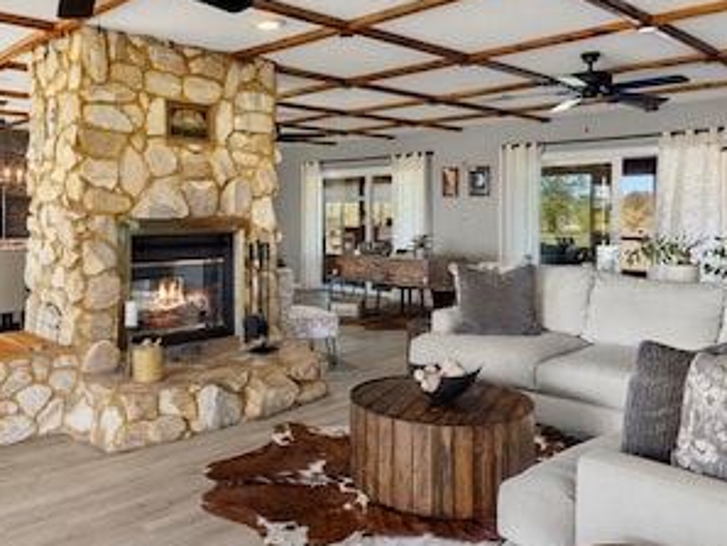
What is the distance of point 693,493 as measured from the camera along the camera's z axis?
1.85 metres

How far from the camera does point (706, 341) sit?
13.8 ft

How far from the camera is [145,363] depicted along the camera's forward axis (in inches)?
155

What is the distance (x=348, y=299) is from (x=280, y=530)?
640 centimetres

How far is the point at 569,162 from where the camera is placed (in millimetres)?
8399

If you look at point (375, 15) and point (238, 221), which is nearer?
point (375, 15)

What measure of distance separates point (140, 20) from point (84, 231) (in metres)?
1.31

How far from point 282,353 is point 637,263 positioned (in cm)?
492

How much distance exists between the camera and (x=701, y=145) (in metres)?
7.14

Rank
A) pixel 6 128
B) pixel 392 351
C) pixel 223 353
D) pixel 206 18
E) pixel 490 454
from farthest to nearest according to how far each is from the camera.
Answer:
pixel 6 128, pixel 392 351, pixel 223 353, pixel 206 18, pixel 490 454

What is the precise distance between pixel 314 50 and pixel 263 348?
2.11 meters

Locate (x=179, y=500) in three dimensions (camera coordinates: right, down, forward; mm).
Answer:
(-855, 1036, 3119)

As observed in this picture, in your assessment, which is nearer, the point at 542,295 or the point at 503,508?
the point at 503,508

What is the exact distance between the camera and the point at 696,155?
719 centimetres

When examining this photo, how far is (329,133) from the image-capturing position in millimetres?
9097

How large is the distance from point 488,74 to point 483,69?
23cm

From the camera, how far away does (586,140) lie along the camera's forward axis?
8.05m

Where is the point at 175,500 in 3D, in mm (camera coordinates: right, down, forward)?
(-878, 1036, 3117)

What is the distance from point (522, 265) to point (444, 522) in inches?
94.9

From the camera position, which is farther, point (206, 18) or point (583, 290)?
point (583, 290)

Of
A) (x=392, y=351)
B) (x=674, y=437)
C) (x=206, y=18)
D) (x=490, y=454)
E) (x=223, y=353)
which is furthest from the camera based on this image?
(x=392, y=351)

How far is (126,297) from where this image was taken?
416 centimetres

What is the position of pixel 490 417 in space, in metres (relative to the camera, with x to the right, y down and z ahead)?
(0.53, 0.61, 2.99)
